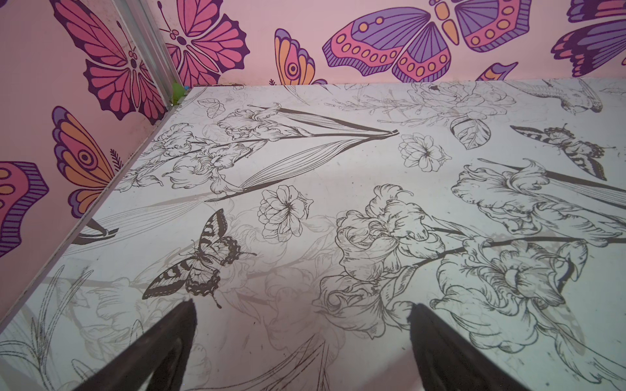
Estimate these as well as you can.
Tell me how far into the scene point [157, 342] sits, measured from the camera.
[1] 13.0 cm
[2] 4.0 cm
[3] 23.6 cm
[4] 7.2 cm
4

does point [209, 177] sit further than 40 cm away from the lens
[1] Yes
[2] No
2

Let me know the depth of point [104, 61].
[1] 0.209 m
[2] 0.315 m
2

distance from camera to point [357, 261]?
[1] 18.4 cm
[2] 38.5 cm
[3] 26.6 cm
1

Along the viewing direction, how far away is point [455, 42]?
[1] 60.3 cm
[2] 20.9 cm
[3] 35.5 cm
3

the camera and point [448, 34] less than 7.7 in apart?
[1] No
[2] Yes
1

